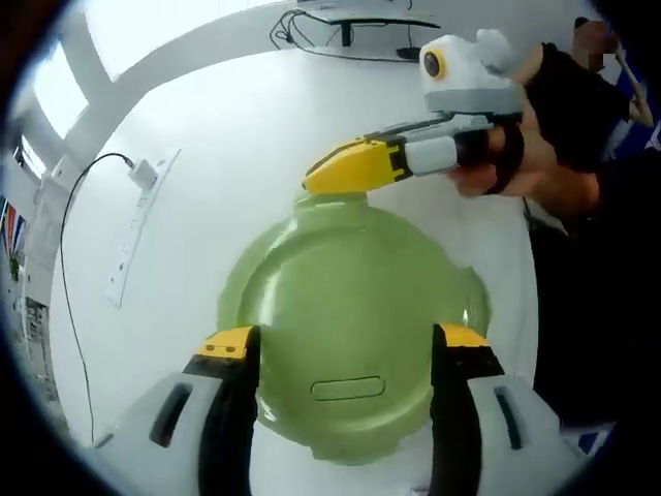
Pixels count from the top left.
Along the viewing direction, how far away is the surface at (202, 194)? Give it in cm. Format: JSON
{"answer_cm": 25.3}
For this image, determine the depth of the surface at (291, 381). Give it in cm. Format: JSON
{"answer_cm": 11.1}
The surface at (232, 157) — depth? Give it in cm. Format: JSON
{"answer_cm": 27.8}
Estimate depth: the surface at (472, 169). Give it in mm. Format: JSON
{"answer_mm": 138}
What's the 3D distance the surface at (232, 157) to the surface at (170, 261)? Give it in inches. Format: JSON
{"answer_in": 6.7}
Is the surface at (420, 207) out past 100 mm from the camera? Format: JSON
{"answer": true}
